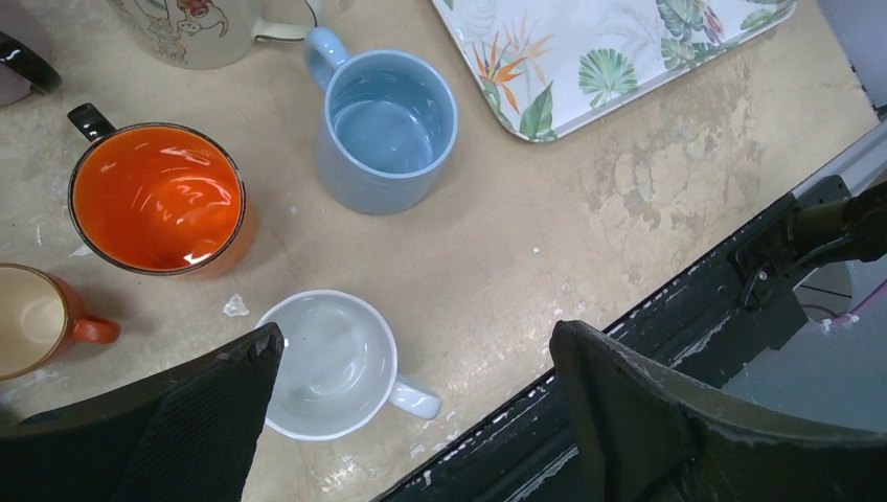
Input: Moving the orange mug at <161, 211> toward the white mug at <337, 382>: is that a move to the left or to the right in this view? Answer in JSON.
Output: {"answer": "right"}
Input: Judging by the camera view, is the leaf-printed tray at <565, 56> farther away than 30 centimetres from the gripper's fingertips, straight-line? Answer in JSON.
Output: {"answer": true}
Input: Left or right in the image: which way should the light blue mug at <389, 120> be moved to line up with the gripper? Answer in JSON.
Output: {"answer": "right"}
Input: With respect to the picture, does the orange mug at <161, 211> head down or up to reach the white mug at <337, 382>? Answer in JSON.
Output: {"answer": "down"}
Input: If the white mug at <337, 382> were slid to the light blue mug at <389, 120>, which way would it move in the image, down or up? Answer in JSON.
Output: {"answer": "up"}
